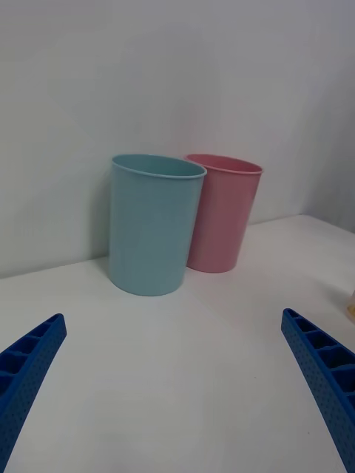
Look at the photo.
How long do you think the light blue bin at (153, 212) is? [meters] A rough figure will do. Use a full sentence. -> Physically, the light blue bin at (153, 212) is about 0.26 meters in length.
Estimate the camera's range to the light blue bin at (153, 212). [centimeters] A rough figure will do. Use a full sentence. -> The estimated depth of the light blue bin at (153, 212) from the camera is 44 centimeters.
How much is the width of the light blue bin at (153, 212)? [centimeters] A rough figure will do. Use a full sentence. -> From the image, the width of the light blue bin at (153, 212) is estimated at 14 centimeters.
